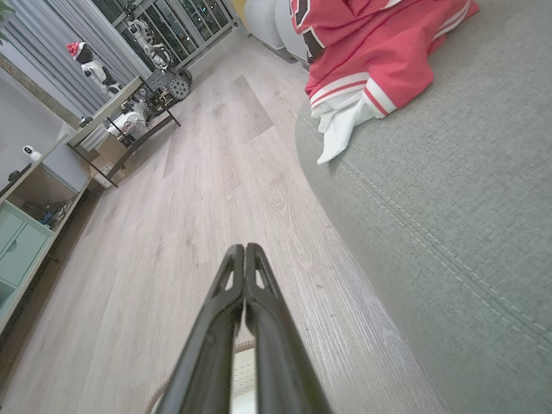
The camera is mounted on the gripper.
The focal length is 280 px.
Query: Could you estimate how far the spot at pixel <22, 97> is from the camera (metres)?
Result: 2.42
Query: Depth to the spot at pixel <356, 396>, please. Use metres.
Result: 0.48
Query: Taking the spot at pixel <536, 298> as the reference, how far behind it is the spot at pixel <84, 271> in depth (metres)?
Result: 1.27
Query: Does the gap between the lens and the spot at pixel <110, 158> exceed 5 m?
Result: Nope
Query: How far away from the viewer does the spot at pixel <72, 45> sit (metres)?
Result: 2.59
Query: How far off is the spot at pixel <74, 22> from whoever took this picture (metres)?
Result: 2.83
